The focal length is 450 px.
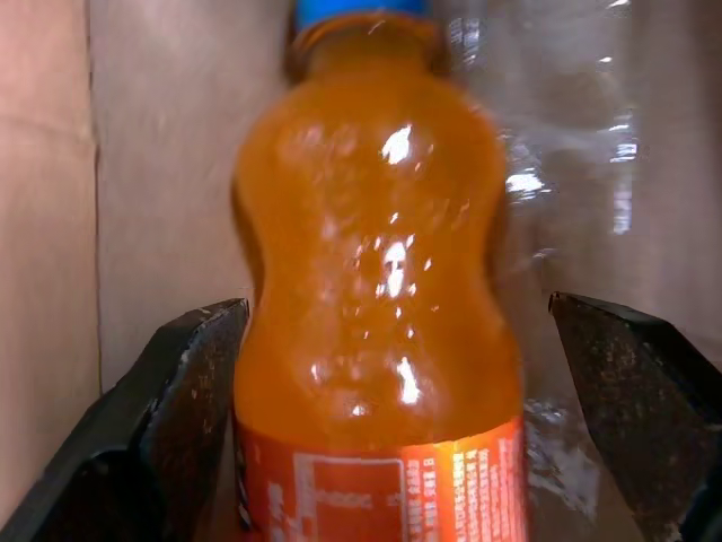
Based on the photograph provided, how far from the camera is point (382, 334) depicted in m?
0.076

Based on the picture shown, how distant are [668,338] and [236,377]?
74mm

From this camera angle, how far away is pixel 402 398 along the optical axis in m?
0.069

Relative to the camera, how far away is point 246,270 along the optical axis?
113 mm

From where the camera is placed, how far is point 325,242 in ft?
0.275

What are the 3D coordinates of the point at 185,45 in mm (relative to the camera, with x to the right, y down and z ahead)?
(-43, -57, 111)

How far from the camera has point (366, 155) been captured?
86 mm

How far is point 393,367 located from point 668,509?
0.046m

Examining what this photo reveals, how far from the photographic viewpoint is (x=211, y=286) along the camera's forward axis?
4.25 inches

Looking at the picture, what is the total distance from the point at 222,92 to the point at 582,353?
0.104 m

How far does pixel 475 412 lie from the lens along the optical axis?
7.5 centimetres

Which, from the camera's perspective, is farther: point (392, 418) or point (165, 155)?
point (165, 155)

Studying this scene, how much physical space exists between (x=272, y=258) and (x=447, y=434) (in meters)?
0.045

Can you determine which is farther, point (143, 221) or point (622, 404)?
point (143, 221)

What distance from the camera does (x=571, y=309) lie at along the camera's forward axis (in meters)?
0.092

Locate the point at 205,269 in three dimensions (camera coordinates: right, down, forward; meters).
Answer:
(-0.037, 0.000, 0.108)

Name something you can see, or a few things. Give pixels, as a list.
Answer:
- blue cap (361,5)
